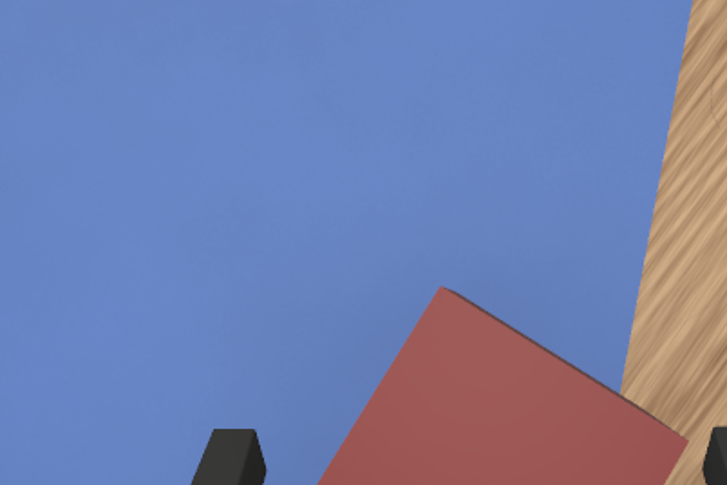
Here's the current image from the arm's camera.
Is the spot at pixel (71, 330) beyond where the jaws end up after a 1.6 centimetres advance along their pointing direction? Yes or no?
yes
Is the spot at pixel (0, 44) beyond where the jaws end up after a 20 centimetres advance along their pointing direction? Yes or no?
no
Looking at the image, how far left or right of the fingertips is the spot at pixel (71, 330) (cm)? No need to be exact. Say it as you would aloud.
left eight centimetres
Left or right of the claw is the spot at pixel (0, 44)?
left
